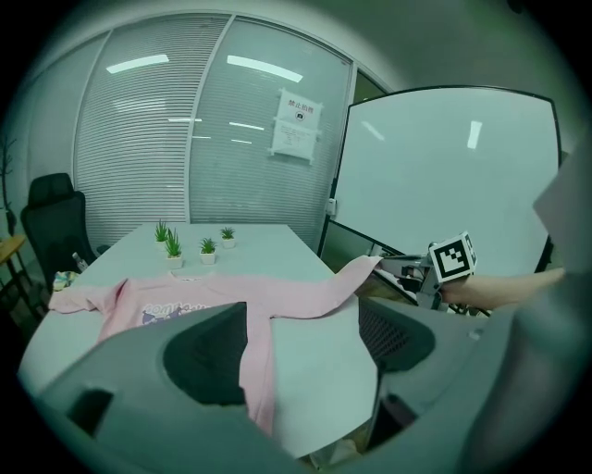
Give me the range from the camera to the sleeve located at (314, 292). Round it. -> Somewhere near 42 centimeters.
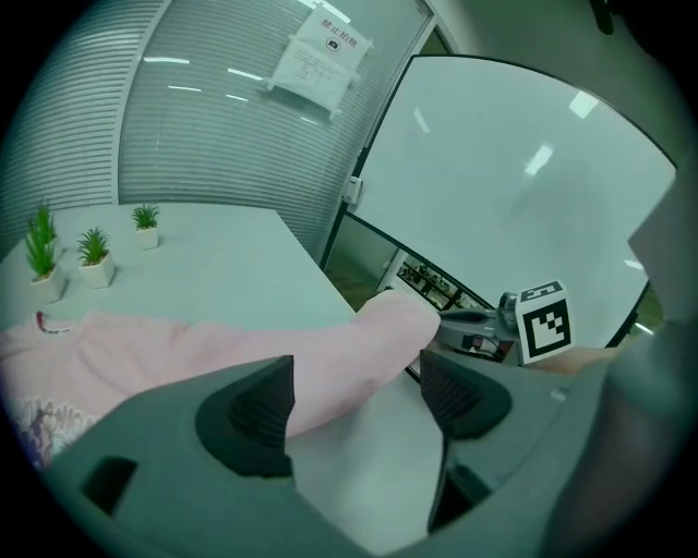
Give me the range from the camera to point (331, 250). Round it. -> Somewhere near 92 centimeters.
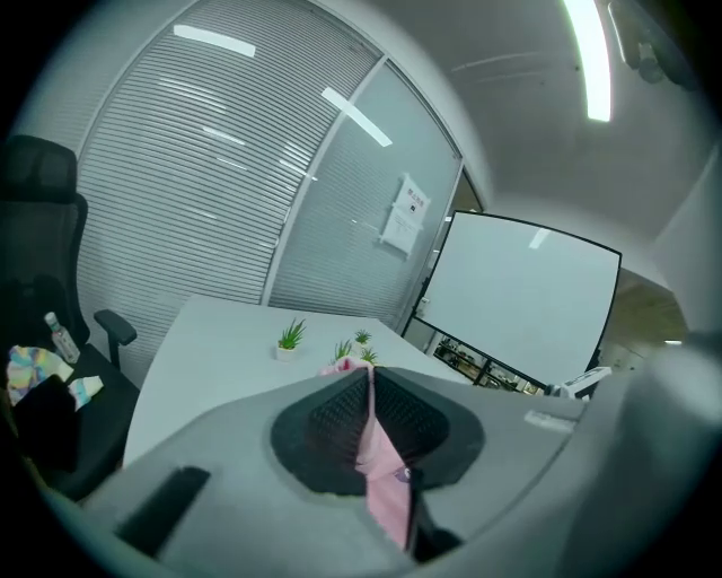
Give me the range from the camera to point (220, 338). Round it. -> Somewhere near 38 centimeters.
